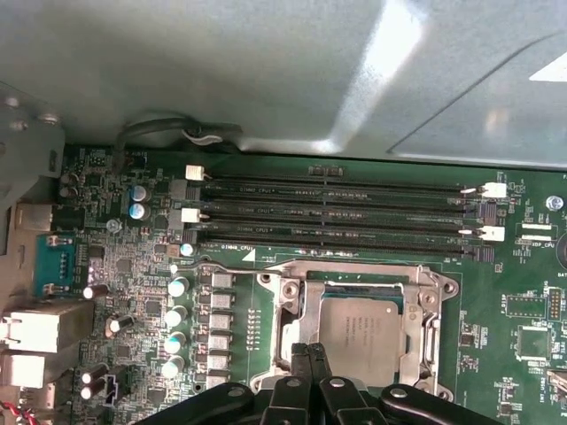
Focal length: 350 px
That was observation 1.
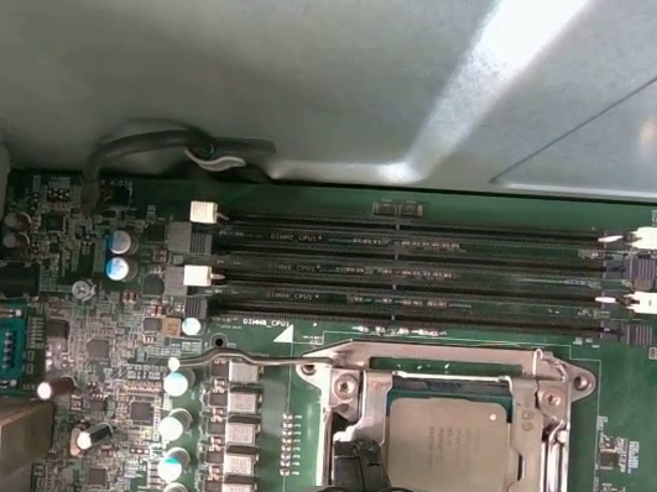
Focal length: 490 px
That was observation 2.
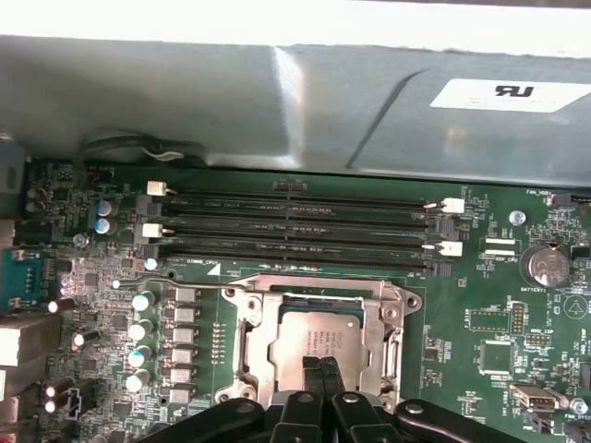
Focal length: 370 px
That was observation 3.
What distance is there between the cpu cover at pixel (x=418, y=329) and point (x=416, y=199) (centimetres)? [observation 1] It's about 6.5 centimetres.
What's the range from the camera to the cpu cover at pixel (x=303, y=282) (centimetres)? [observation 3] Estimated at 18.8 centimetres.
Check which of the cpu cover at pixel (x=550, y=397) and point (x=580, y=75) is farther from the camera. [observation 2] The cpu cover at pixel (x=550, y=397) sits farther back.
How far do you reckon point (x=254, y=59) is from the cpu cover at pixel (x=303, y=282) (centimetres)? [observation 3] I get 12.6 centimetres.
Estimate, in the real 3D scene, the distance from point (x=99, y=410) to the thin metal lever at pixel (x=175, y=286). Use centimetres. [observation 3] The distance is about 7.8 centimetres.
